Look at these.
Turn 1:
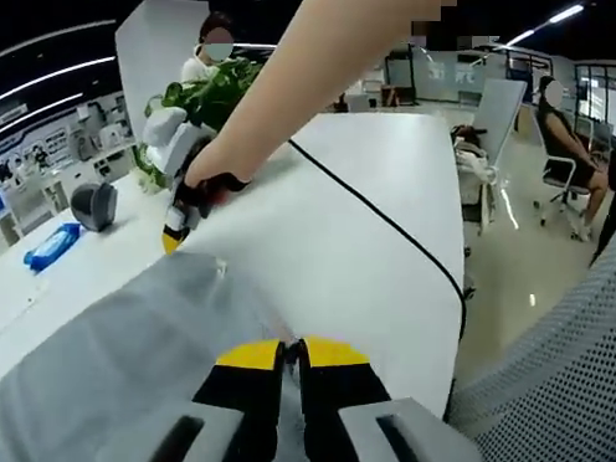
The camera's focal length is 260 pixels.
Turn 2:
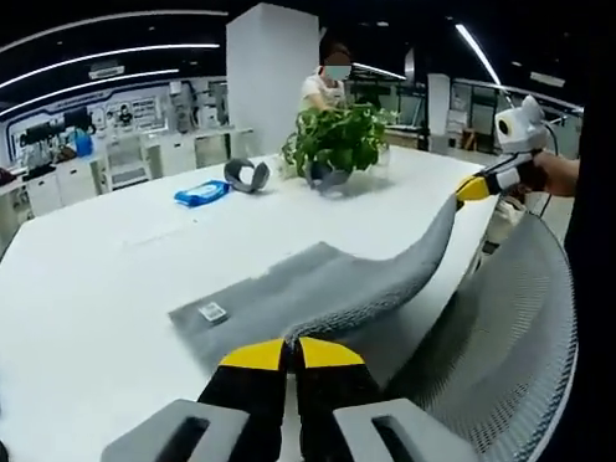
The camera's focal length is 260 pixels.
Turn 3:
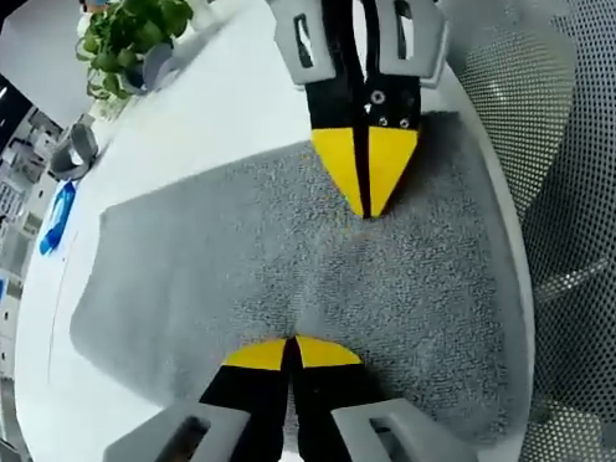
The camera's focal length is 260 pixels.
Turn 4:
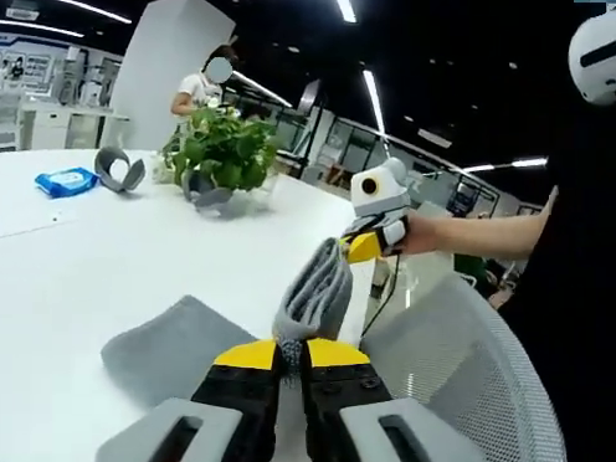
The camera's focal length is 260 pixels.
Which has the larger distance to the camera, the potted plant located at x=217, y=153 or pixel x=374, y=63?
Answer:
pixel x=374, y=63
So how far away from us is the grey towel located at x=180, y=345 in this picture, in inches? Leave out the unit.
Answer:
10.7
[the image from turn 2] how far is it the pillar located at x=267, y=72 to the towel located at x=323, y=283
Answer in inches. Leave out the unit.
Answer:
137.6
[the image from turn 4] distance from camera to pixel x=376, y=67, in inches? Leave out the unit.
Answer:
138.0
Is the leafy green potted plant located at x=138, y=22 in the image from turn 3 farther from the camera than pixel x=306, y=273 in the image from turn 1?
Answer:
Yes
